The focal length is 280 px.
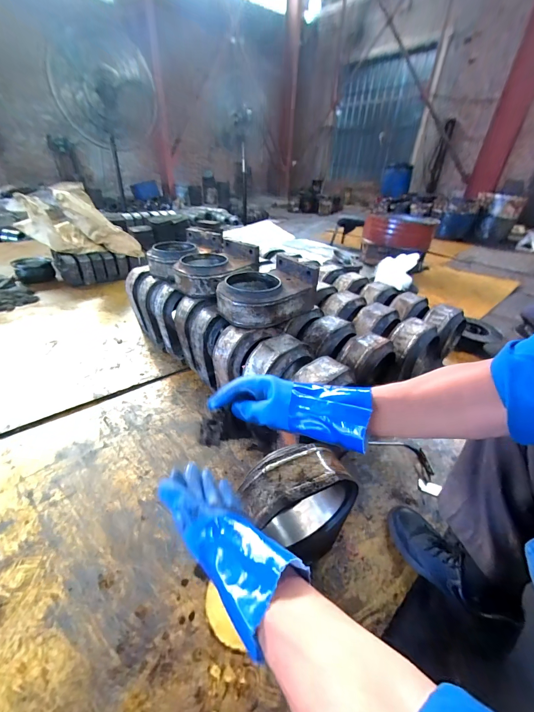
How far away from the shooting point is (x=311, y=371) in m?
0.731

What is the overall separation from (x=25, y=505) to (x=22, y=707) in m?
0.392

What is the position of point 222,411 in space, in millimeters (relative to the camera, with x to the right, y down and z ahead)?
(-67, 83, 424)

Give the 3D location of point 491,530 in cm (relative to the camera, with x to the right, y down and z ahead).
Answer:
(41.0, 31.8, 51.9)

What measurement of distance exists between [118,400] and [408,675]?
106.7cm

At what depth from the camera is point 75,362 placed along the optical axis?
1.264 meters

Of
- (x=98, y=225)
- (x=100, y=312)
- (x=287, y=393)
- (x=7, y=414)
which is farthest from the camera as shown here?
(x=98, y=225)

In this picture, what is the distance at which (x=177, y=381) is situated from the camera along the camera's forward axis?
3.830 ft

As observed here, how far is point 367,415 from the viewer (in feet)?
1.158

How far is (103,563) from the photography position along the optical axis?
0.620m

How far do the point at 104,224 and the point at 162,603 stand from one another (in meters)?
2.369

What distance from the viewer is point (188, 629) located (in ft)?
1.766

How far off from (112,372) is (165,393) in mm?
282

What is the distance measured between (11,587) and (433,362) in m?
1.443

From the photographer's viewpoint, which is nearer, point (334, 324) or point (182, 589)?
point (182, 589)

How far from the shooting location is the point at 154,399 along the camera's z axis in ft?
3.513

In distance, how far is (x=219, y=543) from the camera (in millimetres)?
318

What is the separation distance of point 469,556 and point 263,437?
1.641 feet

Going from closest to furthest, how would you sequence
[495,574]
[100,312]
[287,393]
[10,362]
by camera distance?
[287,393] < [495,574] < [10,362] < [100,312]

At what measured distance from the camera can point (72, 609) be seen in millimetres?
556

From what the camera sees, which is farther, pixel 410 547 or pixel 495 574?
pixel 410 547

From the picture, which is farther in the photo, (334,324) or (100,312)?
(100,312)

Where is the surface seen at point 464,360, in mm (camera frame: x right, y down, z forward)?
(1035, 25, 1491)
